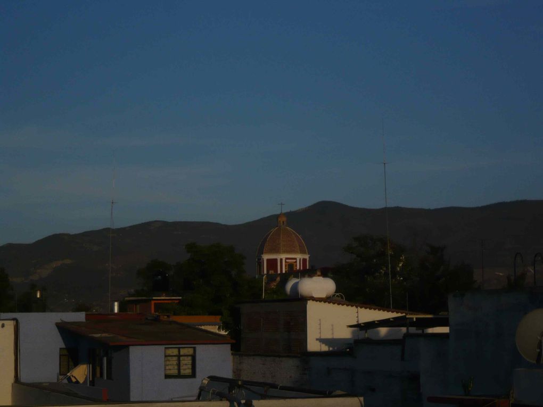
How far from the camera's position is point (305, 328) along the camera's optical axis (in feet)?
124

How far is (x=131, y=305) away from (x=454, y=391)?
150 ft

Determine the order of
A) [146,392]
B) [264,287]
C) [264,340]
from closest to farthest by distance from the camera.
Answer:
[146,392] → [264,340] → [264,287]

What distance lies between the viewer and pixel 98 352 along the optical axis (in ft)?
99.6

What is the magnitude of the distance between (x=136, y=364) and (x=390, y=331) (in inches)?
499

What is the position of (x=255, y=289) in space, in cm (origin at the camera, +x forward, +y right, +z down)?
(6506, -120, 660)

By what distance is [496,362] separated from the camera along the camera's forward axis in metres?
21.6

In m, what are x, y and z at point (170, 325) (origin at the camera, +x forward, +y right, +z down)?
(33.19, -3.94, 4.76)

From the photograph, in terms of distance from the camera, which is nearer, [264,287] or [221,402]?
[221,402]

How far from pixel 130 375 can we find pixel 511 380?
42.1ft

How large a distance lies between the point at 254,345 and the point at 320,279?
4871mm

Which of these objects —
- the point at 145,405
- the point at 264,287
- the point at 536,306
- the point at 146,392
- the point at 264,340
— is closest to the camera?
the point at 145,405

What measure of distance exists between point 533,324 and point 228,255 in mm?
54647

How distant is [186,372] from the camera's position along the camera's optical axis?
1153 inches

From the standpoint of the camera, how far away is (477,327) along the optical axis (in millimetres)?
22219

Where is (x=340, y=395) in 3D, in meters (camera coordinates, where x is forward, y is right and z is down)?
(14.91, 1.22, 3.37)

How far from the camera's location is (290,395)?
17.8 m

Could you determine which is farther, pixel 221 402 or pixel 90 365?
pixel 90 365

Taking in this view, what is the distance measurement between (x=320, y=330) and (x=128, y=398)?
1207 cm

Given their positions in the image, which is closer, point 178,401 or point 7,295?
point 178,401

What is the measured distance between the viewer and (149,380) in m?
28.2

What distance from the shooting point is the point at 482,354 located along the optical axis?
22172 mm

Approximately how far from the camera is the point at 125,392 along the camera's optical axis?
2823cm
